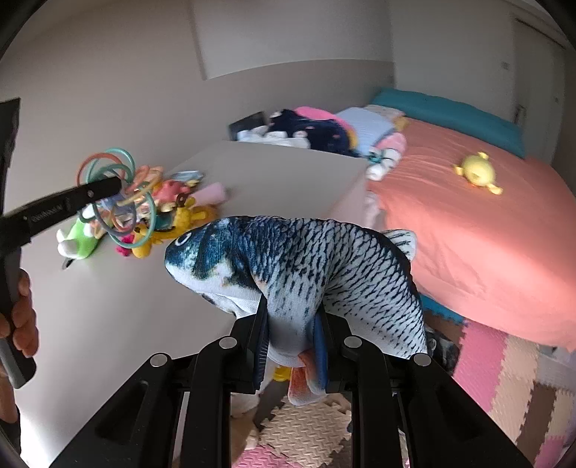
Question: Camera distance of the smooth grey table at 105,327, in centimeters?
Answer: The smooth grey table at 105,327 sits about 22.7 centimeters away.

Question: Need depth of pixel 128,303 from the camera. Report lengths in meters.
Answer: 0.258 meters.

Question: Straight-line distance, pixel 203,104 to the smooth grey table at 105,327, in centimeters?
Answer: Estimated: 63.4 centimeters.

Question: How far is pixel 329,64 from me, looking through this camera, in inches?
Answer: Depth: 39.2 inches.

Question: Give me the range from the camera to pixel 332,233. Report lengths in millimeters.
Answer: Depth: 111 millimeters.

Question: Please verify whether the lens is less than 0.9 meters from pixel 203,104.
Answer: yes

